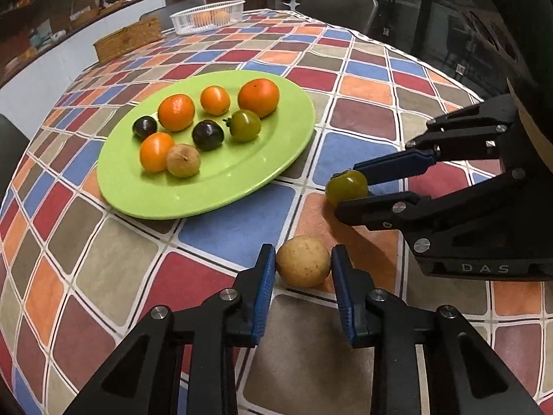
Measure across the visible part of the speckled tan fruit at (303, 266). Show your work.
Real size ≈ 2.7 cm
Edges: (303, 235), (303, 287)
Size in the image = 287 - 235 = 52 px
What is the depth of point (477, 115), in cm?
11.2
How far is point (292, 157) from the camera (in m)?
0.163
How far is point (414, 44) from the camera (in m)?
1.135
